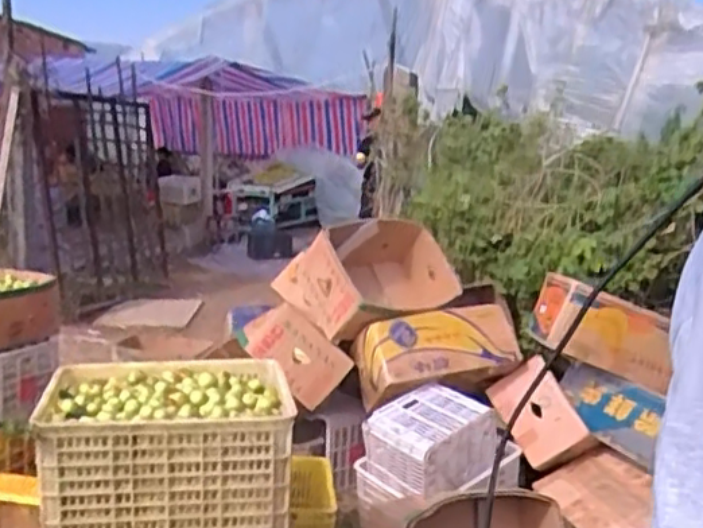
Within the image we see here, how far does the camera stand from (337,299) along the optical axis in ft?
9.673

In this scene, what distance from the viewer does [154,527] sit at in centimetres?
149.4

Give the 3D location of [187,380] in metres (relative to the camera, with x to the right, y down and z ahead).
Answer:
(-0.362, 0.258, 1.743)

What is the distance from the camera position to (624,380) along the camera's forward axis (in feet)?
9.085

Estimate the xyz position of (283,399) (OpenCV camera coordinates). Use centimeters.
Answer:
(-14.7, 29.4, 171.3)

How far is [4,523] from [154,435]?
53.58 inches

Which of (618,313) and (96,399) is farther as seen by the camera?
(618,313)

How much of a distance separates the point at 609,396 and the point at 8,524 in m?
2.048

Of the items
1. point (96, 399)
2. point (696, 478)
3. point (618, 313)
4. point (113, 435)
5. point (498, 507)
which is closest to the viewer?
point (696, 478)

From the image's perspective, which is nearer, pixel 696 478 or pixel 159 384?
pixel 696 478

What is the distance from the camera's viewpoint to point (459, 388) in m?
2.906

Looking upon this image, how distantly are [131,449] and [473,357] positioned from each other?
168.3cm

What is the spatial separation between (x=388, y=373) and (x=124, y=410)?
1.479m

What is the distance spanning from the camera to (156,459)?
4.843 ft

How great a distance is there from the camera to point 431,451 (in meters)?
2.599

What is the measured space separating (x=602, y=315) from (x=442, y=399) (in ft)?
2.025

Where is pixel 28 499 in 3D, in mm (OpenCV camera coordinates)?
(-943, 688, 2276)

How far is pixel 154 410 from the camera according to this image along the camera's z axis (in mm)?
1560

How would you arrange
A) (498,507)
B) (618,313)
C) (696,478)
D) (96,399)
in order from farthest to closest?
(618,313)
(498,507)
(96,399)
(696,478)

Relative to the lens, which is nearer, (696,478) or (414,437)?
(696,478)

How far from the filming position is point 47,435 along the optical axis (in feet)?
4.662

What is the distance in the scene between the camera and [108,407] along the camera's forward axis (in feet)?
5.162

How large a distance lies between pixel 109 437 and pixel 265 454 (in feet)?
0.958
